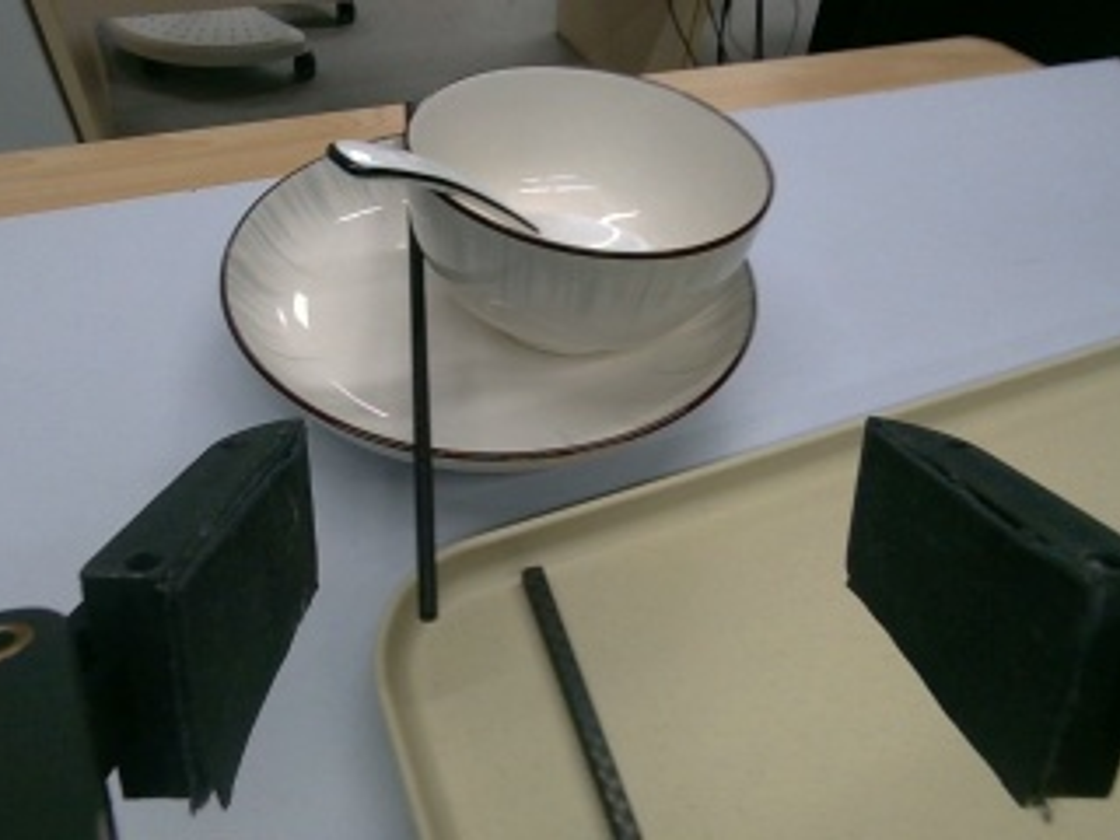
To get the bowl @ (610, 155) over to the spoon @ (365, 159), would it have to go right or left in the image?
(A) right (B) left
B
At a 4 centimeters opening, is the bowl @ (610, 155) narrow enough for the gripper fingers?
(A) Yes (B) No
B
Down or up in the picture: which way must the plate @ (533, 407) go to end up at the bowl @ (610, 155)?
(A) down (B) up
B
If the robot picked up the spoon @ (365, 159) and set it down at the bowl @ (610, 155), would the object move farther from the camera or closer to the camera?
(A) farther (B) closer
A
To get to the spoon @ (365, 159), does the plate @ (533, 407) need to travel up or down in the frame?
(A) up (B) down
A
